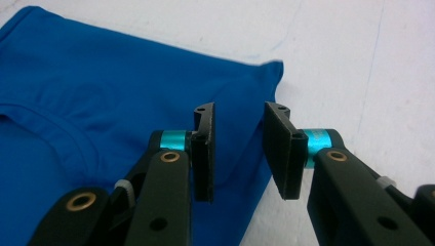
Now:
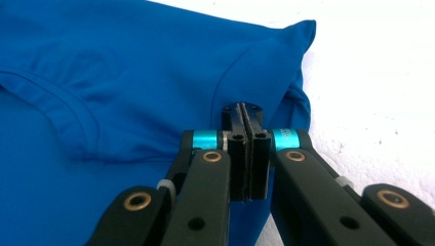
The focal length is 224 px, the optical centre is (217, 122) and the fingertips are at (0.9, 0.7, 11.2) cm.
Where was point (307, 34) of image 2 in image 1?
[275, 72]
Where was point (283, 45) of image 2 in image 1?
[256, 81]
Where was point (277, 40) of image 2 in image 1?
[252, 77]
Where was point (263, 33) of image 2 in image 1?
[241, 70]
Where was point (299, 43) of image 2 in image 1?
[269, 80]
